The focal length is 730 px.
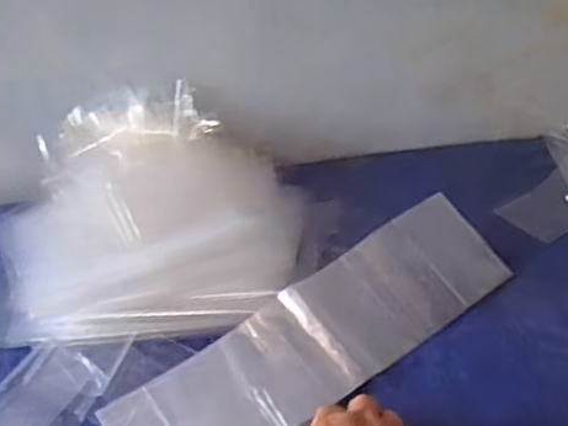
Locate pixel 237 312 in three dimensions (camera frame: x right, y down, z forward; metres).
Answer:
(-0.040, 0.085, 0.619)

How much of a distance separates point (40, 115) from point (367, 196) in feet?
1.137

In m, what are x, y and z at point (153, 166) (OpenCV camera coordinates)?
(-0.129, -0.046, 0.716)

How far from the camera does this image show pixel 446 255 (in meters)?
0.642

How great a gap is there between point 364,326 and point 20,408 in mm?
278

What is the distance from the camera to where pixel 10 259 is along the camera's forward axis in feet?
2.212

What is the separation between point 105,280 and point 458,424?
0.320 meters

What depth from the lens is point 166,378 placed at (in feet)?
1.892

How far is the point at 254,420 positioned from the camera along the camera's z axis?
1.777 ft

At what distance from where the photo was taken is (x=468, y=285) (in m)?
0.631

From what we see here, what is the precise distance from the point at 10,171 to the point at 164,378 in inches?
13.23

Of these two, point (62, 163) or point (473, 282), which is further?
point (62, 163)

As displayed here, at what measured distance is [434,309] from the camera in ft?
2.021

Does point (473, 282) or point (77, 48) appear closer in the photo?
point (473, 282)

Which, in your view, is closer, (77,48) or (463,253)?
(463,253)

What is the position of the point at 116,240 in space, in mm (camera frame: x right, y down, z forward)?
(-155, 26, 669)

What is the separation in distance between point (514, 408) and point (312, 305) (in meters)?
0.173

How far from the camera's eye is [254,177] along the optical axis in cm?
71.6

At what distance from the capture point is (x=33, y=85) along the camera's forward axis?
2.404 feet

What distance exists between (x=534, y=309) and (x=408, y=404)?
154 mm

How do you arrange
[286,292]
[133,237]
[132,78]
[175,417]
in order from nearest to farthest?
[175,417]
[286,292]
[133,237]
[132,78]

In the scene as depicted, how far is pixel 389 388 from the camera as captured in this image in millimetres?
564

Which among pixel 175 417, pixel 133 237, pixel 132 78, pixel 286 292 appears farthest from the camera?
pixel 132 78
